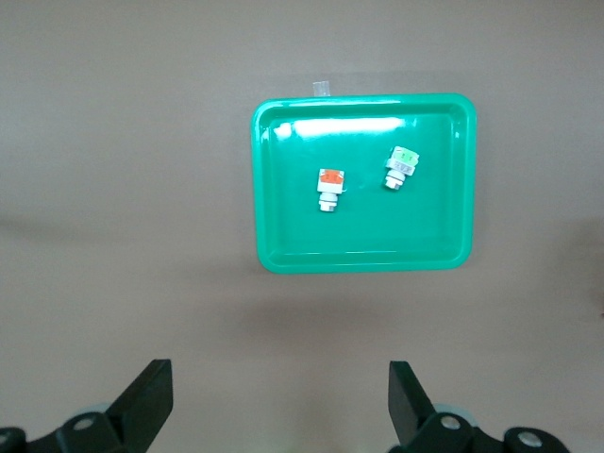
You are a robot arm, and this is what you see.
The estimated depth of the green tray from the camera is 591 mm.
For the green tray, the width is 332 mm.
